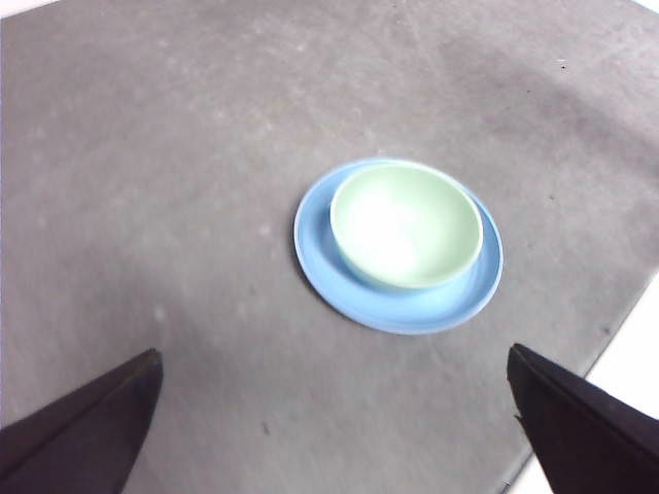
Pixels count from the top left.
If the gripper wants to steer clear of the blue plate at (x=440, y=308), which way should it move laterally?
left
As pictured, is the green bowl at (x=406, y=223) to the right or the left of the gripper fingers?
right
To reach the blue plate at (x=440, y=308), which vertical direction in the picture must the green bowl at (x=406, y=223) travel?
down
